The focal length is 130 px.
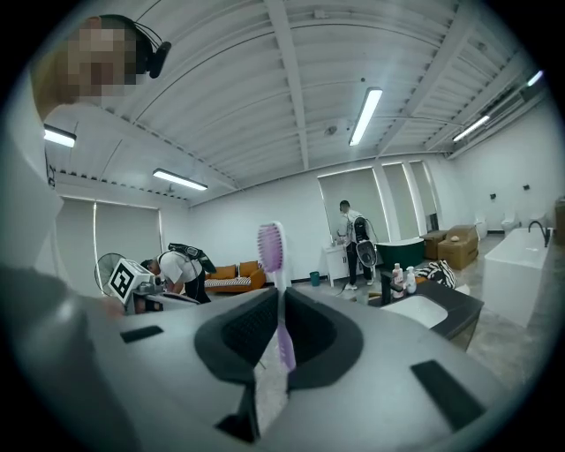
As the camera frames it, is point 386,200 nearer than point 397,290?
No

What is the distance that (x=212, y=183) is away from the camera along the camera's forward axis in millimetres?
3117

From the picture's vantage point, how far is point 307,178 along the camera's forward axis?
10.470ft

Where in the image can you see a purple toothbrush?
(272,257)

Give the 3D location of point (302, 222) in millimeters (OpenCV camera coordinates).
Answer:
(491, -60, 3158)

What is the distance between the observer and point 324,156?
9.353 ft

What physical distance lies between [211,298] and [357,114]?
481.9 centimetres

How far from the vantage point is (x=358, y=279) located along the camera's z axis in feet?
8.104

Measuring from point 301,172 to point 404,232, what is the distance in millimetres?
3100

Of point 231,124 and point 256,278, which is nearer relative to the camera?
point 231,124

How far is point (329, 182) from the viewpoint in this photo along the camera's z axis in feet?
10.302

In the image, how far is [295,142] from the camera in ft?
7.172

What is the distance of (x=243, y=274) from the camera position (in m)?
3.235

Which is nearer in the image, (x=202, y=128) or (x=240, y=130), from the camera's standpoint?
(x=202, y=128)

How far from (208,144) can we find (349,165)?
10.301 feet

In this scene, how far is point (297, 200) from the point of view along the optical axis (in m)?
3.208

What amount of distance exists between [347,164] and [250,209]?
9.112 feet

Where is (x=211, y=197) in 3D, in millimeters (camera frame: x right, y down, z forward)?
(-2032, -787, 3543)
